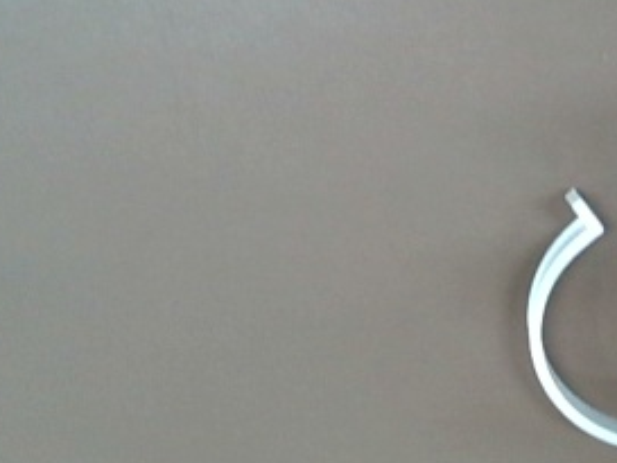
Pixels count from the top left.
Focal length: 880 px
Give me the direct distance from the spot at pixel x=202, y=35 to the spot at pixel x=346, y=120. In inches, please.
3.9 in
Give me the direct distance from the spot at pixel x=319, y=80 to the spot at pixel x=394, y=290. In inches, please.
5.4 in
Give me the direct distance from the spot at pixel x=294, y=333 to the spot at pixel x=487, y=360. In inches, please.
4.9 in
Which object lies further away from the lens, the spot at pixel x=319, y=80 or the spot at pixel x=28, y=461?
The spot at pixel x=28, y=461
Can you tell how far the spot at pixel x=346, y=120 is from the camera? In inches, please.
21.0 in
